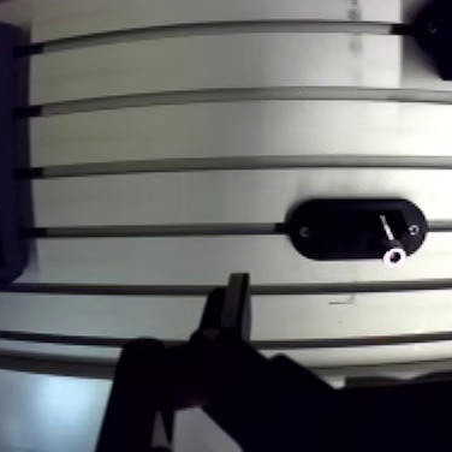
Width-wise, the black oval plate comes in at 4.3 centimeters.
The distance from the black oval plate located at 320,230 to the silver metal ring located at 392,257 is 6.0 centimeters.
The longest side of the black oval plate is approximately 10.5 centimeters.
